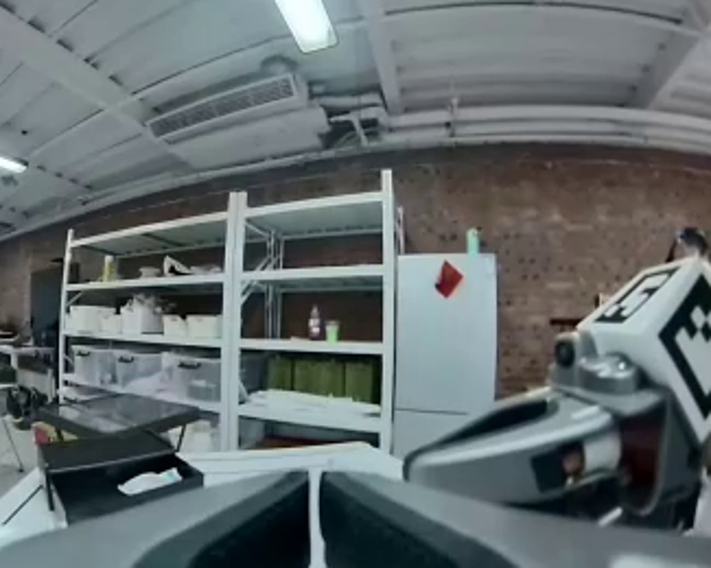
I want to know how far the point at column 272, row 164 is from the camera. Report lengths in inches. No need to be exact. around 106 inches
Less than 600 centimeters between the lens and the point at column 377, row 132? yes
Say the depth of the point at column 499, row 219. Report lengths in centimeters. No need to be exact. around 234 centimeters
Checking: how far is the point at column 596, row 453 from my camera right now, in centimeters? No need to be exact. around 13 centimeters
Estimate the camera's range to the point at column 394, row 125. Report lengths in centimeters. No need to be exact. around 224 centimeters
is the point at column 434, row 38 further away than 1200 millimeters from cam yes
